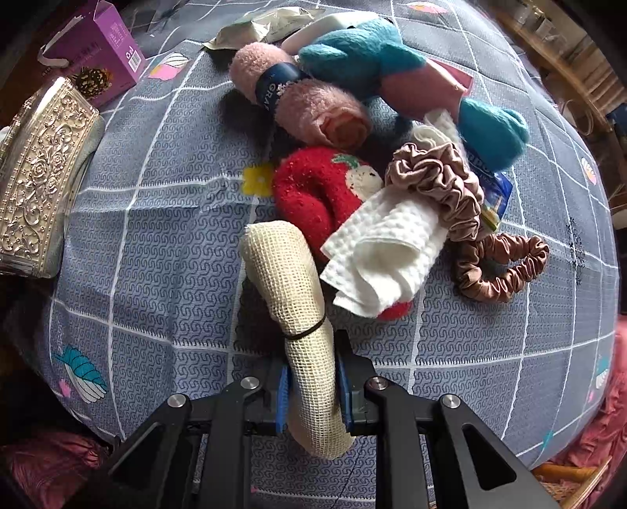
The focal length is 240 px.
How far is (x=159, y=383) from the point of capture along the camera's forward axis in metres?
0.122

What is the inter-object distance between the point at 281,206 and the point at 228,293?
0.059 metres

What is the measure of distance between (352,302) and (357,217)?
0.033m

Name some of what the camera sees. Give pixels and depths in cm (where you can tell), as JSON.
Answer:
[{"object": "cream mesh roll", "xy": [294, 302]}, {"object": "red sock", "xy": [314, 192], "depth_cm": 10.9}, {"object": "embossed metal box", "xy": [35, 176]}, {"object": "bedspread", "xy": [157, 235], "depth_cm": 13.6}]

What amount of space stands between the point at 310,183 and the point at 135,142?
174 mm

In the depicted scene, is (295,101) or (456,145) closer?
(456,145)

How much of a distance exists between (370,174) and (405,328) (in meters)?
0.088

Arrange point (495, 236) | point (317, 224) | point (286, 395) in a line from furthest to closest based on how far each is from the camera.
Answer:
1. point (495, 236)
2. point (317, 224)
3. point (286, 395)

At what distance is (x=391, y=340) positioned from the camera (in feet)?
0.426

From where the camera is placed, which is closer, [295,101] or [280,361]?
[280,361]

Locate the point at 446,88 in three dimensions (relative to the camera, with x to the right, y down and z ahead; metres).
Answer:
(0.070, -0.097, 0.082)

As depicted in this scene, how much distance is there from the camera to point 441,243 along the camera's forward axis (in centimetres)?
9.0

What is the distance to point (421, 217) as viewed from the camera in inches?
3.30

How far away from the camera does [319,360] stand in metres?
0.085

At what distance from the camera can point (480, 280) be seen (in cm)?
12.6

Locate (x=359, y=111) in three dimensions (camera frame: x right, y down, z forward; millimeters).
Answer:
(26, -90, 109)

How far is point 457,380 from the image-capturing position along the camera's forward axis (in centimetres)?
12.5

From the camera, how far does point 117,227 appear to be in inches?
5.35
